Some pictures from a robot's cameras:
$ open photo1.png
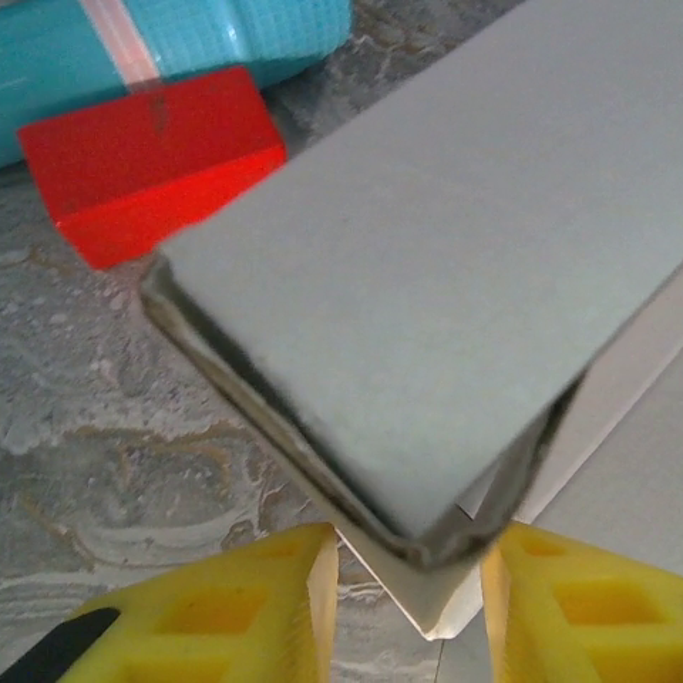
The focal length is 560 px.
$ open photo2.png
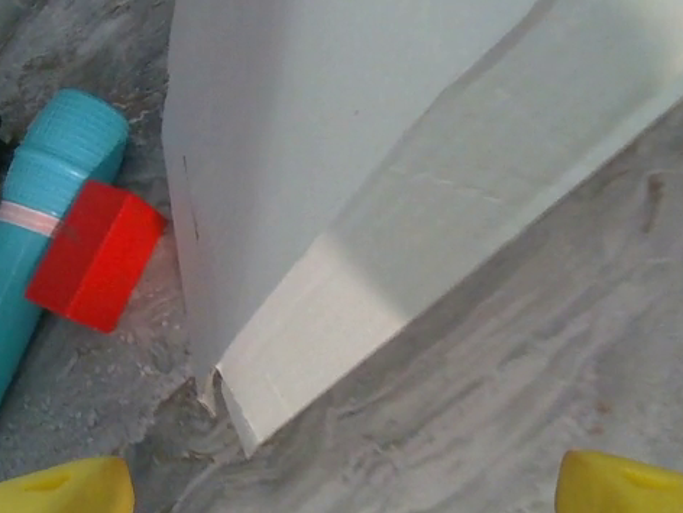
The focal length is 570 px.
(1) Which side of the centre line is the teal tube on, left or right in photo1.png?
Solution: left
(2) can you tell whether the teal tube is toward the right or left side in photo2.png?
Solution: left
